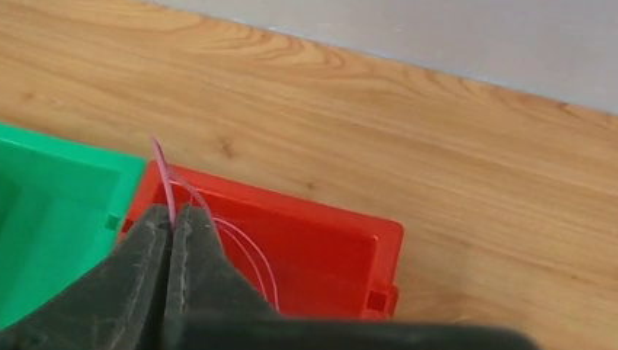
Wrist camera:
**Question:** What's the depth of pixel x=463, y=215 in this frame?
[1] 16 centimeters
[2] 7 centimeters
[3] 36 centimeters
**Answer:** 3

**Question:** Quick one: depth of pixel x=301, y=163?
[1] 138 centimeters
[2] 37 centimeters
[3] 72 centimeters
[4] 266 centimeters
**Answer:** 2

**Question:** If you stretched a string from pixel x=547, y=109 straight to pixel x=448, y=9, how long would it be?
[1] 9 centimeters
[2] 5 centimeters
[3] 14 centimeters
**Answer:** 1

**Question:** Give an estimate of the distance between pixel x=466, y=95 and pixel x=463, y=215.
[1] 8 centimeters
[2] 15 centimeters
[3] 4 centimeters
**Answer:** 1

